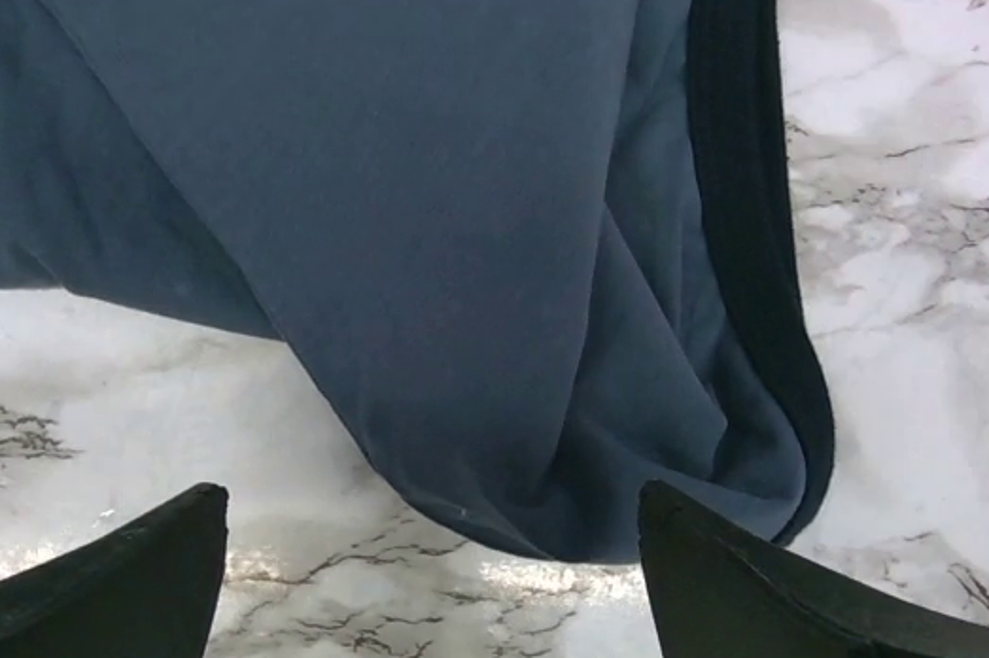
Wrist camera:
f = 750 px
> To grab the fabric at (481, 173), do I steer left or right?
right
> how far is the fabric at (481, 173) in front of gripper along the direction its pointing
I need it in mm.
55
